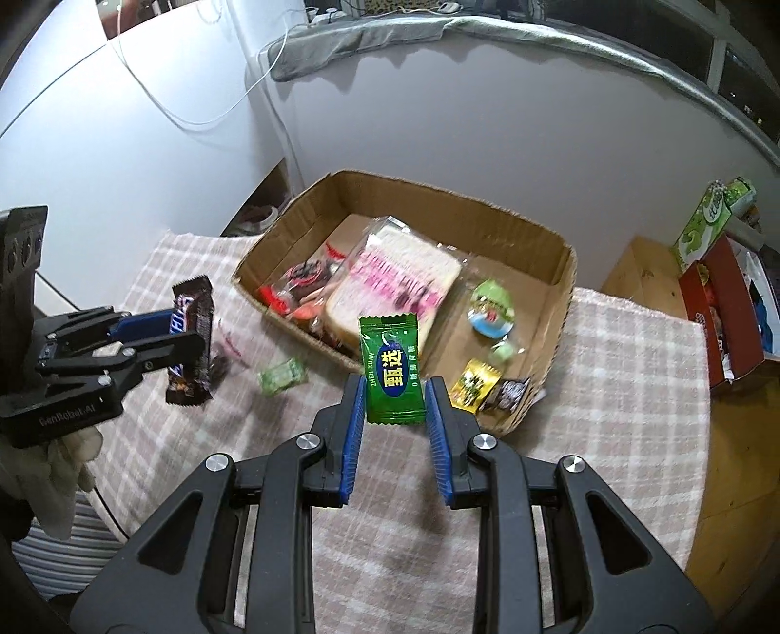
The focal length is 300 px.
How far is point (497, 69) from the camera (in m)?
0.394
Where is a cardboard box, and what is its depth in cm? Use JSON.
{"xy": [532, 260], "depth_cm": 25.0}
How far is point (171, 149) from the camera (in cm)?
38.8
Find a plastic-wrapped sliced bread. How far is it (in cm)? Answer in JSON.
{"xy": [399, 273], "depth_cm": 23.2}
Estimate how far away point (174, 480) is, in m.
0.201
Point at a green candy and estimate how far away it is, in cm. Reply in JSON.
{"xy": [388, 340], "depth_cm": 12.4}
